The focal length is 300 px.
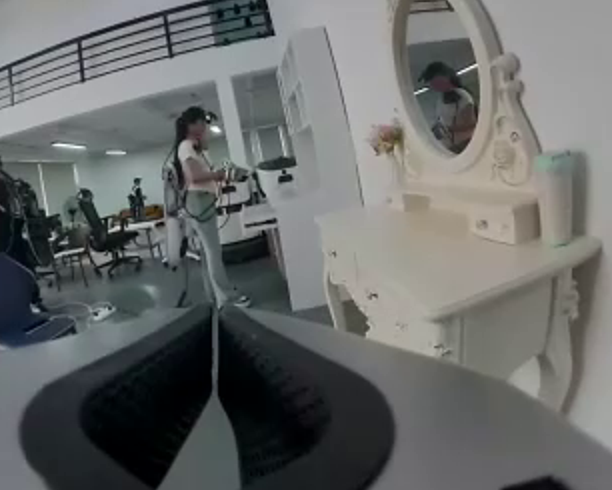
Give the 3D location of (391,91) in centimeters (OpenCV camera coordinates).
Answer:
(39.9, -64.2, 123.1)

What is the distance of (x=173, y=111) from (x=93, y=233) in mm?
2530

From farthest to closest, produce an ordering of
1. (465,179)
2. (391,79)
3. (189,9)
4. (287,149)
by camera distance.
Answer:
(287,149), (189,9), (391,79), (465,179)

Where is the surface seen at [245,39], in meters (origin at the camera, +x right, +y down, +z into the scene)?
(-0.727, -2.835, 3.508)

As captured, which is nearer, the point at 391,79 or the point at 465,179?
the point at 465,179

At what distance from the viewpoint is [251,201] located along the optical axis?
11.333 feet

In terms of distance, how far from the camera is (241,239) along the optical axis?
3.40 metres

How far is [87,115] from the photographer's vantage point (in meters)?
3.44

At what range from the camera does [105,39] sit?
3075mm

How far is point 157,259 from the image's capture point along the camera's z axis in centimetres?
373.8

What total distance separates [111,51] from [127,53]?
10.44 inches

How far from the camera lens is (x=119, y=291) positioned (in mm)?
2823

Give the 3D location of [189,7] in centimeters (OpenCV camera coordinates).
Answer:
(-152.0, -336.4, 320.5)

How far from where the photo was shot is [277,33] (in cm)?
329.2

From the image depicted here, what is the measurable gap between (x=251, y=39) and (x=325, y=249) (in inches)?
143.18

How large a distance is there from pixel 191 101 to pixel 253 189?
1951 millimetres

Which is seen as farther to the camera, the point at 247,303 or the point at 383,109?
the point at 247,303

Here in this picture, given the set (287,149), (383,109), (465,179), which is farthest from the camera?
(287,149)

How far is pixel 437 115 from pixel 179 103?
424.1 cm

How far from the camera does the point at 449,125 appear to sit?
3.201ft

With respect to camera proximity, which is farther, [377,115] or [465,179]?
[377,115]

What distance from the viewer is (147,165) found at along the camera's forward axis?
5.27 meters

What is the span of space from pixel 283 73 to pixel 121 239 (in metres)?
2.76
